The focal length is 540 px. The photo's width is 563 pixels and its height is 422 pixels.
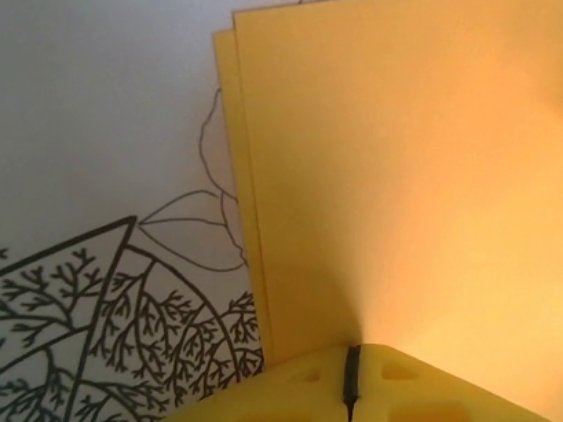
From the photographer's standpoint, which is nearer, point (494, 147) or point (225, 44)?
point (225, 44)

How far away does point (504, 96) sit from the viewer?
87 millimetres

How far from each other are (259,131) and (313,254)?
2.2cm

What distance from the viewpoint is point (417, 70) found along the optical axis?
0.076 meters

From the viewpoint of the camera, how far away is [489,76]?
83 millimetres

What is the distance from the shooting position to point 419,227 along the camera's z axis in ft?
0.294

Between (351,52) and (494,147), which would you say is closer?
(351,52)

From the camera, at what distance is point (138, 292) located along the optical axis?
0.070 meters

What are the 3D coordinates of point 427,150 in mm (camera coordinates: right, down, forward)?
(23, -10, 83)

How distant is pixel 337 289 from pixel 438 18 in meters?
0.044

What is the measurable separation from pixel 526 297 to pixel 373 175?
2.34 inches

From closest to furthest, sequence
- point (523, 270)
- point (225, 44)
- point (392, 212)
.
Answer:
point (225, 44) < point (392, 212) < point (523, 270)

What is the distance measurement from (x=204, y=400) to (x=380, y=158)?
42 mm

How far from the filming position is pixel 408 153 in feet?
0.268

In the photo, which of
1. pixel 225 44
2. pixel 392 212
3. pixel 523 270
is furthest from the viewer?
pixel 523 270

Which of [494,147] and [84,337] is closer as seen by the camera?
[84,337]

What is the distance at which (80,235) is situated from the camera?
63mm

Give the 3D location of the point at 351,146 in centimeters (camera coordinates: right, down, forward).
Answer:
(1.0, -0.9, 7.6)

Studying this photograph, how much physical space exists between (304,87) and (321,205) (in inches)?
0.70

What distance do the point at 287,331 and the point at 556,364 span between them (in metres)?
0.091

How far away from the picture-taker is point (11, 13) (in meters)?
0.051

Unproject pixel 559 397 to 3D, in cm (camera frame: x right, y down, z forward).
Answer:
(7.8, 5.2, 14.5)

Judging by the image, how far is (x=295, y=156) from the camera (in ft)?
0.236
